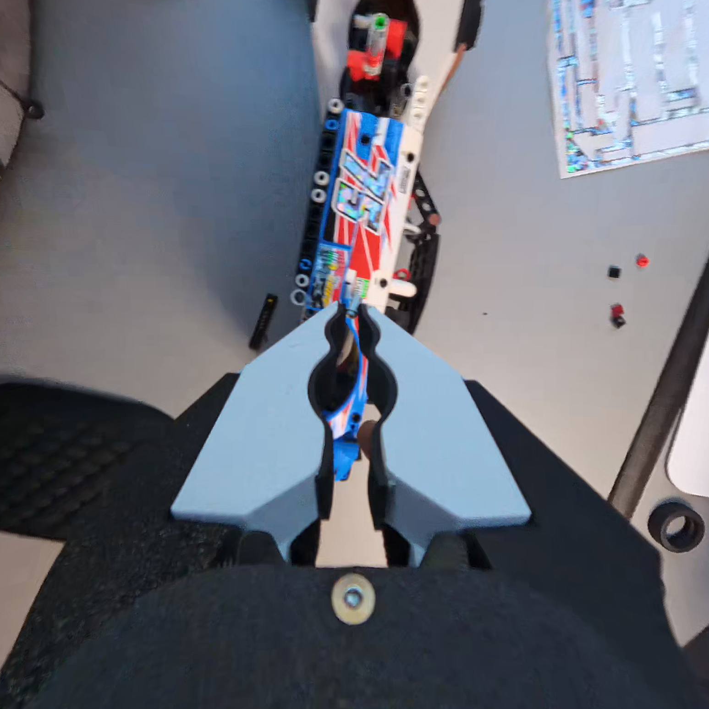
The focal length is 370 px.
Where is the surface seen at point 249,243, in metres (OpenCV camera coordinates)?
(-0.085, -0.091, 0.293)

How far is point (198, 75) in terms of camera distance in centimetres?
27.0

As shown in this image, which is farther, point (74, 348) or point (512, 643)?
point (74, 348)

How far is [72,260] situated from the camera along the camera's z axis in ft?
0.95

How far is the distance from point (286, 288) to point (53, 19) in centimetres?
25.4

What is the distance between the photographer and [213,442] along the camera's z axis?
3.05 inches

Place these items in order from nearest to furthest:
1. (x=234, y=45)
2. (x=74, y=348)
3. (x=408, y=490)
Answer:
(x=408, y=490)
(x=234, y=45)
(x=74, y=348)

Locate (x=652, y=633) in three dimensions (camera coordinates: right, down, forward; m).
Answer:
(0.040, 0.037, 0.052)

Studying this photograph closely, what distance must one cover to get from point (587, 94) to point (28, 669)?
40.5 cm

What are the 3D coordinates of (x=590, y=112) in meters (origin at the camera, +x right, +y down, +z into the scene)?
(0.186, -0.192, 0.283)

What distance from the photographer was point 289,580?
53 millimetres

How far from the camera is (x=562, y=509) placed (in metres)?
0.07

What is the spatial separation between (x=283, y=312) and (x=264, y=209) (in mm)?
83

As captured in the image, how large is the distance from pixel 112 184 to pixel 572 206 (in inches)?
14.42

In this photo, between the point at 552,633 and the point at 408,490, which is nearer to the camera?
the point at 552,633

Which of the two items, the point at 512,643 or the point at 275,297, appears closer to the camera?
the point at 512,643

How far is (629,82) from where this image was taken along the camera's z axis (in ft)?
0.92

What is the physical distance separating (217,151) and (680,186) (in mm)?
375

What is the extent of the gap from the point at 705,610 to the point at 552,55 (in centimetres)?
52.5

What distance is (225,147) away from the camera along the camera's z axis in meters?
0.28

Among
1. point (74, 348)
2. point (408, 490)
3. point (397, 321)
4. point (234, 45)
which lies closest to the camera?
point (408, 490)

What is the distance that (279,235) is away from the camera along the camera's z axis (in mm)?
293

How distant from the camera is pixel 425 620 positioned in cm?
4.9
